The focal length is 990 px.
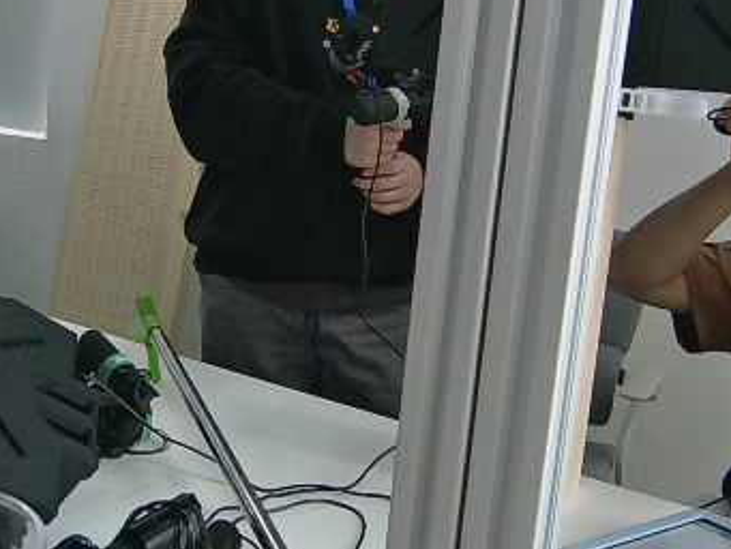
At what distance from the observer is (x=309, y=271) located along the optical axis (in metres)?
1.433

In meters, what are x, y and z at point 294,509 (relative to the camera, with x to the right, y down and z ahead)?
(-0.069, 0.228, 0.968)

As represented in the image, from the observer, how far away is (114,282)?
2.760 metres

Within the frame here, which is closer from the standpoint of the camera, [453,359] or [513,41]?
[513,41]

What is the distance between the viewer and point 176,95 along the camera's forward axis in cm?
139.1

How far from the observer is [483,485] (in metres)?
0.389

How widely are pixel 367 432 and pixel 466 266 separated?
836 millimetres

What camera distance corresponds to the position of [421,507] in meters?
0.409

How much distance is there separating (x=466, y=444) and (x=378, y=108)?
74.4 centimetres

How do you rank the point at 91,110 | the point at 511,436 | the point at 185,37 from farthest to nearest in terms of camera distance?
the point at 91,110 → the point at 185,37 → the point at 511,436

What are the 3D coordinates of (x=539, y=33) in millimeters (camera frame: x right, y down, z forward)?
(61, -85, 354)

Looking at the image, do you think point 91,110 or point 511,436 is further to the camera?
point 91,110

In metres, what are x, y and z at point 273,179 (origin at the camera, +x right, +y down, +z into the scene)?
(-0.131, -0.136, 1.403)

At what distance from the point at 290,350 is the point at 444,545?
3.666 feet

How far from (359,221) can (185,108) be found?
0.295 m

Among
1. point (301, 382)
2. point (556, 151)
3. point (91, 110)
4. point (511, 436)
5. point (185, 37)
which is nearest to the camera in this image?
point (556, 151)

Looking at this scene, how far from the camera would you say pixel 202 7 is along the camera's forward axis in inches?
55.07

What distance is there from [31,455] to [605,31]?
578 millimetres

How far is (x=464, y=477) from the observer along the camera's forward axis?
0.395 meters

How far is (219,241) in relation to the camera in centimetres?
146.6

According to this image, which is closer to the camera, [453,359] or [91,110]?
[453,359]

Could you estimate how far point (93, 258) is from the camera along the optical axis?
109.82 inches

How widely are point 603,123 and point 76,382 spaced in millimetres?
628
